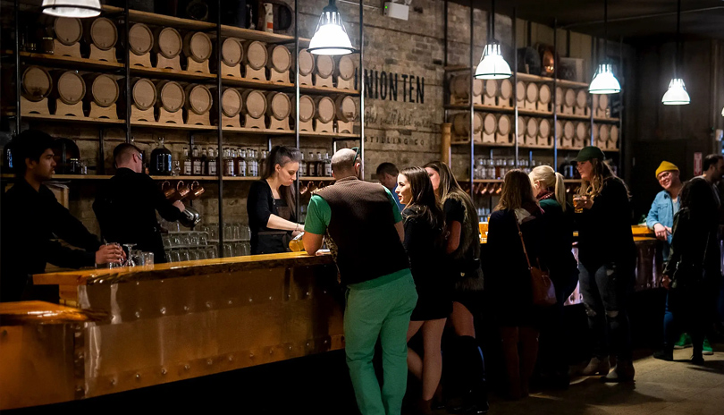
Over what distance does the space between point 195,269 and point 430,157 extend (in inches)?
219

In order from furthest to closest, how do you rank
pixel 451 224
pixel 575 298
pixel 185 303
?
pixel 575 298, pixel 451 224, pixel 185 303

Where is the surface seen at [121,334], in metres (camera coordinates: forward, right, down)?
(3.25, -1.04, 0.54)

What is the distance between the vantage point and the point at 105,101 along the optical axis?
5.60m

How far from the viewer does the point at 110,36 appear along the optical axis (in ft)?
18.4

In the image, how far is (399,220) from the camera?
391 centimetres

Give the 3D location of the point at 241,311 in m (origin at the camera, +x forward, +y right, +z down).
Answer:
(3.71, -0.59, 0.51)

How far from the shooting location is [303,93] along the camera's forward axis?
719 centimetres

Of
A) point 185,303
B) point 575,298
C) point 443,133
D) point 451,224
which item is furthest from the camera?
point 443,133

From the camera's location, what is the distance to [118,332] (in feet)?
10.6

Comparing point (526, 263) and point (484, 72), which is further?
point (484, 72)

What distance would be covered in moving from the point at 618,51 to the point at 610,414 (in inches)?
322

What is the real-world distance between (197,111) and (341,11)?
2.25 meters

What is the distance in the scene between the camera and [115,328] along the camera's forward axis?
3229 millimetres

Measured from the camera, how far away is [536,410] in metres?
4.69

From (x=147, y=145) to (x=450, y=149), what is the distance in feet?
12.4

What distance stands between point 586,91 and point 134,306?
8202 mm

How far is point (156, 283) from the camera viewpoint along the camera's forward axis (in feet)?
11.0

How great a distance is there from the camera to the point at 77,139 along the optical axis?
5812mm

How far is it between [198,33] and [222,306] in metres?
3.24

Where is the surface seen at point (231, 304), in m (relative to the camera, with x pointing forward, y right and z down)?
(3.65, -0.63, 0.47)

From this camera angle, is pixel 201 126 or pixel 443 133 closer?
pixel 201 126

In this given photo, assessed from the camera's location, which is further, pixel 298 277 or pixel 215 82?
pixel 215 82
